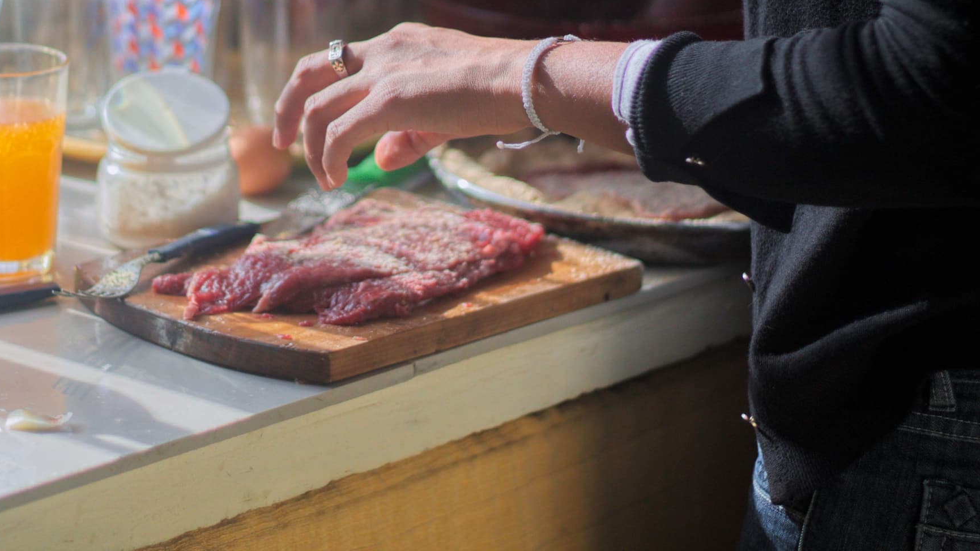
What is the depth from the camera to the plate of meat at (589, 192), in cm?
198.2
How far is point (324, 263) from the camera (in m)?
1.830
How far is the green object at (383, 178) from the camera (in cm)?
207.5
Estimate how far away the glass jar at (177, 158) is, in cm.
192.5
